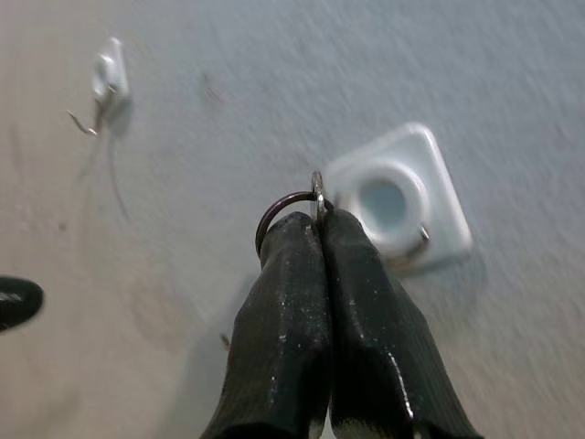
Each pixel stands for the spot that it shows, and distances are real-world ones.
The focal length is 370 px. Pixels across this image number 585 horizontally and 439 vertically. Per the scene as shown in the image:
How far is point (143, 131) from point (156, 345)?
140 mm

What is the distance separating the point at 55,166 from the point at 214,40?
25.4 cm

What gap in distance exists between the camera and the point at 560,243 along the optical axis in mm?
96

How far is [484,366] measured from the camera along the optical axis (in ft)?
0.365

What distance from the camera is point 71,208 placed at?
32.7 centimetres

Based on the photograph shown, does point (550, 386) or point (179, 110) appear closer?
point (550, 386)

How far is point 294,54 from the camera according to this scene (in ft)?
0.486

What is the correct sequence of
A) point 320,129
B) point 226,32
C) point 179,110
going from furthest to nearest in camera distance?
point 179,110 > point 226,32 > point 320,129

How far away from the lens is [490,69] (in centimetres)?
10.2

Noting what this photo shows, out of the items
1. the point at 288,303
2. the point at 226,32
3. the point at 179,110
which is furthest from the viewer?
the point at 179,110

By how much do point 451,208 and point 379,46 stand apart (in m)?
0.059

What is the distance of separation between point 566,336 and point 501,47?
80mm

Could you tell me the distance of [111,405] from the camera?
30.1 cm

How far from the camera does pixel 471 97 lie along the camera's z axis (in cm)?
10.6

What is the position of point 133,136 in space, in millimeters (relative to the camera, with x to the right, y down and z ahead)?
(-104, -52, 241)

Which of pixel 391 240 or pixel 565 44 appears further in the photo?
pixel 391 240

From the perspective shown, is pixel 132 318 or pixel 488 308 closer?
pixel 488 308

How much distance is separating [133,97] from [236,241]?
5.10 inches

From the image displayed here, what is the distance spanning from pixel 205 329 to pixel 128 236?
98 millimetres

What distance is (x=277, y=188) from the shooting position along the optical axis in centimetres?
15.9

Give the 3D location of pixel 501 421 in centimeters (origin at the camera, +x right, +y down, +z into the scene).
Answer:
(6.2, 6.1, 10.9)

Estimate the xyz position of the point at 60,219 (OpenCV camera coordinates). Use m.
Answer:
(-0.219, 0.004, 0.348)

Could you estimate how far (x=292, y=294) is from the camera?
63 mm
